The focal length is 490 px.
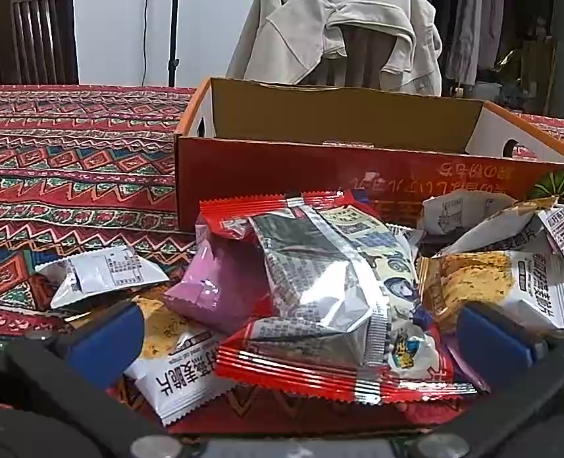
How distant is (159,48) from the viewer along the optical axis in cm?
178.7

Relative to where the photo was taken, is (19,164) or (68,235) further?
(19,164)

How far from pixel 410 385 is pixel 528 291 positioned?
0.076 meters

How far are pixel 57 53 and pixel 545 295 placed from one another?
1202 millimetres

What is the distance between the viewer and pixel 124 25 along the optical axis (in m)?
1.566

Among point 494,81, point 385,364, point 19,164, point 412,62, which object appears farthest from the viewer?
point 494,81

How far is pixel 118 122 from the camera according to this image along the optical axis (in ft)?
1.889

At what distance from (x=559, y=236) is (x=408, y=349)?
0.103 meters

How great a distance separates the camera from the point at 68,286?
224 mm

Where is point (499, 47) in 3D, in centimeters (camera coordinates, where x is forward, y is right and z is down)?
(312.1, 156.1, -128.1)

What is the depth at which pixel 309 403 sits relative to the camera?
0.209 m

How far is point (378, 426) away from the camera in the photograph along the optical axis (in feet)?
0.645

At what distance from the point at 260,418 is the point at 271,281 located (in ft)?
0.198

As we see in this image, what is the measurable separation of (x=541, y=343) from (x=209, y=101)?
1.478 ft

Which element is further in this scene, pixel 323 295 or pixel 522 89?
pixel 522 89

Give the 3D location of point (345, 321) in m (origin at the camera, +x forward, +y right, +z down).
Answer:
(0.174, 0.022, 0.033)

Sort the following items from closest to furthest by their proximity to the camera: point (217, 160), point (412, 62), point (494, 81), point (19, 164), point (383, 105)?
point (217, 160), point (19, 164), point (383, 105), point (412, 62), point (494, 81)

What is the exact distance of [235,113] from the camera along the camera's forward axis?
0.523 m

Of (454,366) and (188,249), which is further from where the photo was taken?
(188,249)

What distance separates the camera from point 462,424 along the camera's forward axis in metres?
0.067

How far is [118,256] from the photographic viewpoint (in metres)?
0.247

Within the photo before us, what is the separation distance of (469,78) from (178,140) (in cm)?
326.5

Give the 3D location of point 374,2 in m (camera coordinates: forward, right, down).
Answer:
(1.201, 0.246, -0.603)
